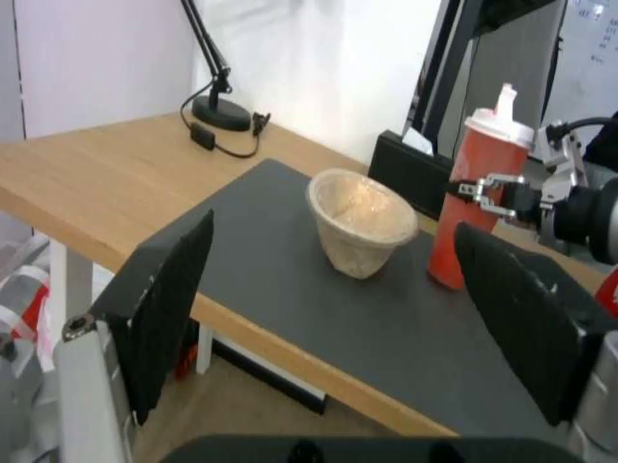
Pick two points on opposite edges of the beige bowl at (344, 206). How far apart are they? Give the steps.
Physical span: about 13.8 cm
Edge pixels: (316, 176), (389, 255)
Apparent span = sqrt((389 - 316)^2 + (255 - 176)^2) = 108 px
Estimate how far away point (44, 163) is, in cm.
42.2
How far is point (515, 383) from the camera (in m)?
0.357
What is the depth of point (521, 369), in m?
0.094
